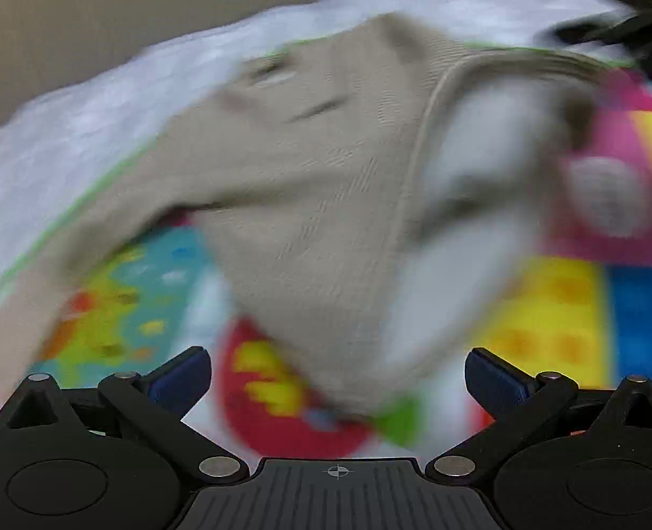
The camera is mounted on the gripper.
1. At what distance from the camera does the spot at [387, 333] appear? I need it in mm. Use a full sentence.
The spot at [387, 333] sits 231mm from the camera.
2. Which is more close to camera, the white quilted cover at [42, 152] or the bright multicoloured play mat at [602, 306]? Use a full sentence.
Of the white quilted cover at [42, 152] and the bright multicoloured play mat at [602, 306], the camera is closer to the bright multicoloured play mat.
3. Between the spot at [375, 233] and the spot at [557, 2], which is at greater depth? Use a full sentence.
Ranking the spot at [375, 233] and the spot at [557, 2] by depth, the farther comes out as the spot at [557, 2].
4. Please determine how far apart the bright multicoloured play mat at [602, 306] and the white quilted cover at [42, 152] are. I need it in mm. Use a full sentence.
The Euclidean distance from the bright multicoloured play mat at [602, 306] to the white quilted cover at [42, 152] measures 665mm.
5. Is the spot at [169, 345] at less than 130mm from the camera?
No
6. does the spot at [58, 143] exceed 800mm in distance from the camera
No
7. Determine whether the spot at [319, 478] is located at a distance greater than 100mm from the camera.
No
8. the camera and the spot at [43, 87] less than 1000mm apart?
Yes
